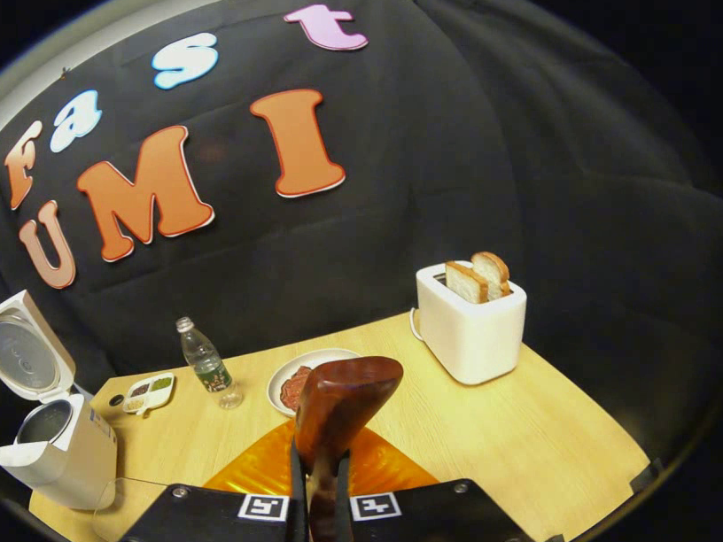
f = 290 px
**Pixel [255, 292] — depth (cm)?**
65cm.

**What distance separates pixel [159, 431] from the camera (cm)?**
38cm.

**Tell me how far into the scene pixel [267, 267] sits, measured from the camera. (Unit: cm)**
64cm.

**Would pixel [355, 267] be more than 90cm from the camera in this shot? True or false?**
False.

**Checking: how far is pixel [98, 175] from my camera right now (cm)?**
45cm.

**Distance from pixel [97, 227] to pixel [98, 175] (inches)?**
6in.

